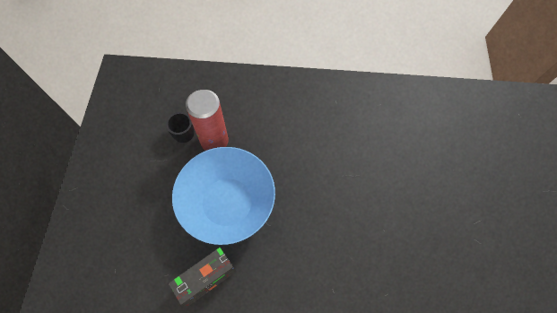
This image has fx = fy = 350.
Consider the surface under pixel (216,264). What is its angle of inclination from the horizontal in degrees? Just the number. 0
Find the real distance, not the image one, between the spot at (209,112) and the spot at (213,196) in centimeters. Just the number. 15.8
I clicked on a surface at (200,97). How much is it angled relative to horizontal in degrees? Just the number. 0
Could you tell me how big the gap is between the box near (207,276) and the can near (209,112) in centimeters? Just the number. 18.6
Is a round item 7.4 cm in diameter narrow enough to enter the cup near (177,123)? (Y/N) N
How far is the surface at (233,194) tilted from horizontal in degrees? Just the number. 0
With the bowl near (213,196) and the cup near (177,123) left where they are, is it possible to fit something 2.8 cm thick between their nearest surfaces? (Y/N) Y
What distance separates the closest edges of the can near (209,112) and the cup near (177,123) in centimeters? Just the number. 1.3
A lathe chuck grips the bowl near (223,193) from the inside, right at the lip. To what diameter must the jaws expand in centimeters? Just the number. 16.5
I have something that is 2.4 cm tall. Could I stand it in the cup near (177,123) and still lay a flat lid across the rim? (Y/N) Y
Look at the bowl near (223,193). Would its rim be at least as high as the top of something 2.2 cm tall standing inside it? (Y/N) Y
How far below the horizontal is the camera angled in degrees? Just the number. 65
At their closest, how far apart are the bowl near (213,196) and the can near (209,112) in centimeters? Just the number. 1.5
